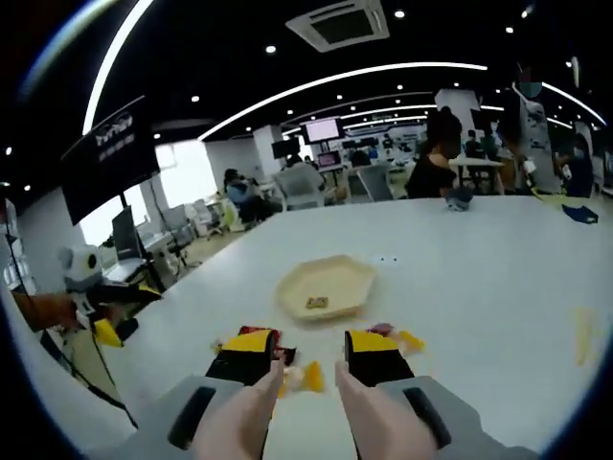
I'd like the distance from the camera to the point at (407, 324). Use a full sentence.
The point at (407, 324) lies at roughly 29cm from the camera.
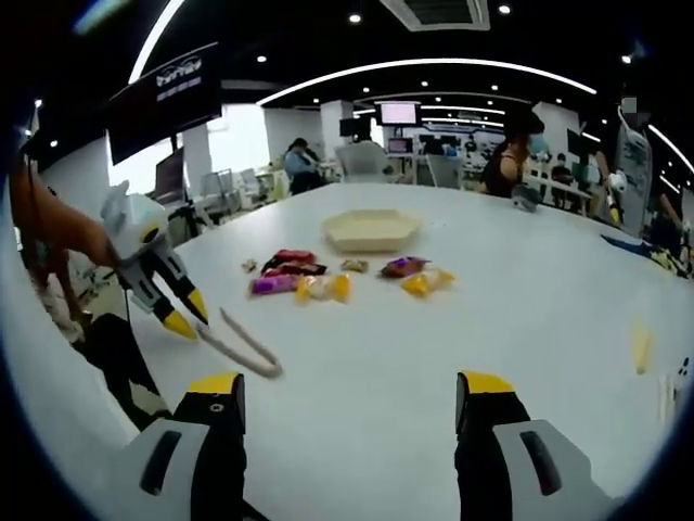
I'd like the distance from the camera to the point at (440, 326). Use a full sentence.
The point at (440, 326) lies at roughly 24cm from the camera.
